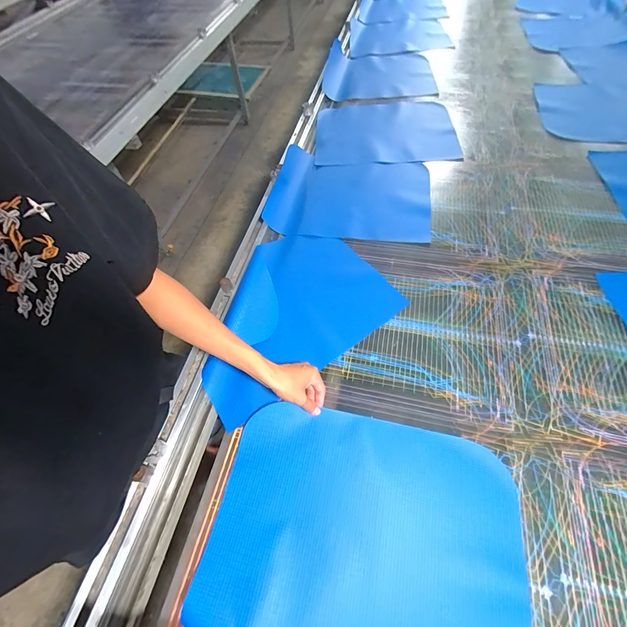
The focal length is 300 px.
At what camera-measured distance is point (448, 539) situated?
0.48 meters

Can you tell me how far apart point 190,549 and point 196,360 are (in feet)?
1.08

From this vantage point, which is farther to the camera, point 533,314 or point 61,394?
point 533,314

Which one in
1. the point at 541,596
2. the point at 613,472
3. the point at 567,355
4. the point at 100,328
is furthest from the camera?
the point at 567,355

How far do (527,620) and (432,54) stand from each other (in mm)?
2099

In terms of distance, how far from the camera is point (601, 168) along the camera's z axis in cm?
95.6

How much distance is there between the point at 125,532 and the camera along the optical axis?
1.658 ft

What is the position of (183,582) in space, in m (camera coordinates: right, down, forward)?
(-0.204, 0.420, 0.477)

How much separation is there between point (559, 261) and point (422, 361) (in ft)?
1.48

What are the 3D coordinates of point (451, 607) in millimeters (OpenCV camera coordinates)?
(199, 423, 439)

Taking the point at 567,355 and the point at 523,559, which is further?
the point at 567,355

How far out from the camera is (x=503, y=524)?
0.48 meters

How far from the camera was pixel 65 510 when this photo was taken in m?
0.33

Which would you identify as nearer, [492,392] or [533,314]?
[492,392]

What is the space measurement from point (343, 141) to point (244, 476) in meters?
1.04

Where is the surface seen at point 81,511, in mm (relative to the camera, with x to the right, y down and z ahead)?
(-268, 229, 352)

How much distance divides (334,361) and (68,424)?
44.0 cm

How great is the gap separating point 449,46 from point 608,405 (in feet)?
5.53

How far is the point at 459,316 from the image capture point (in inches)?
26.63

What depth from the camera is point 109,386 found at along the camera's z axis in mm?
342

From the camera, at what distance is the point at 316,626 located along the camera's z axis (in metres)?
0.43

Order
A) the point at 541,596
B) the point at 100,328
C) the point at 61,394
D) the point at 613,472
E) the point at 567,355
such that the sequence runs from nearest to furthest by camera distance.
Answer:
the point at 61,394 < the point at 100,328 < the point at 541,596 < the point at 613,472 < the point at 567,355

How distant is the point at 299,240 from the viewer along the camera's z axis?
837 millimetres
